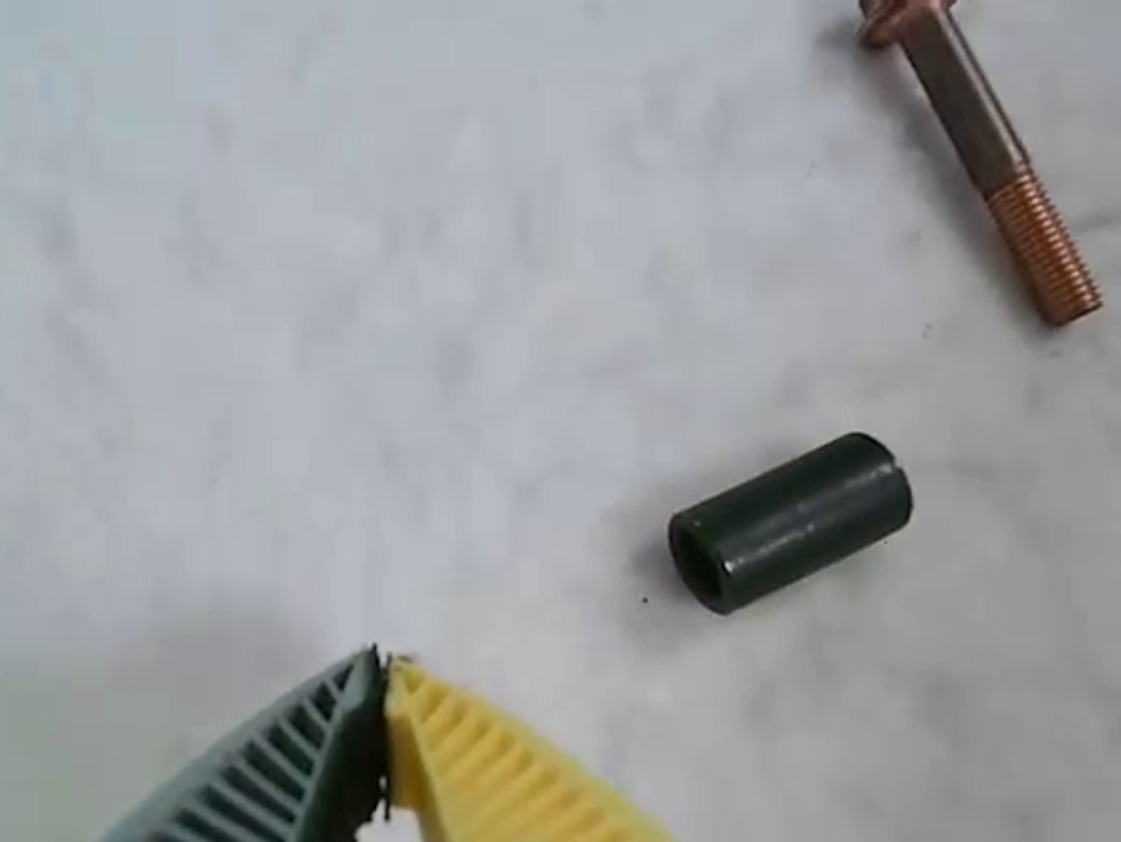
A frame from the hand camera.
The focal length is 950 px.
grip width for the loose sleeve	2 cm
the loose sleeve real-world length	4 cm
